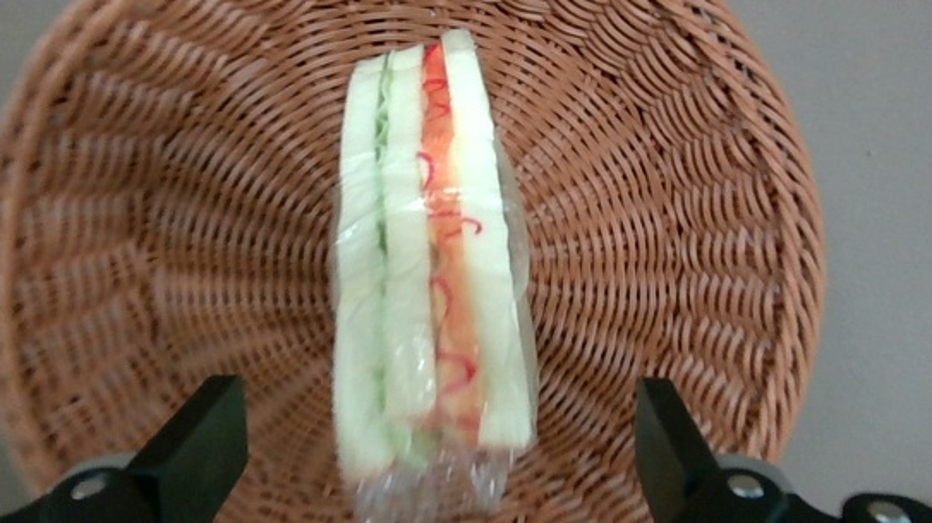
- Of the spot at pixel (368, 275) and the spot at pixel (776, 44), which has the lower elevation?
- The spot at pixel (776, 44).
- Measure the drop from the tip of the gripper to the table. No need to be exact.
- 0.12m.
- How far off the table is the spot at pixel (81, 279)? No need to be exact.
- 0.03m.
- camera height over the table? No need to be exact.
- 0.28m.
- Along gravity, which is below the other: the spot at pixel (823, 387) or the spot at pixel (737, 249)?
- The spot at pixel (823, 387).
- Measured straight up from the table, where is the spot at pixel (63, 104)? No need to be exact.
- 0.05m.
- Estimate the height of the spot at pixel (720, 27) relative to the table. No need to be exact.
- 0.06m.
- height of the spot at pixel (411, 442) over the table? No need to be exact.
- 0.13m.
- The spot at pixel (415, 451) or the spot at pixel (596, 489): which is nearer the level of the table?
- The spot at pixel (596, 489).
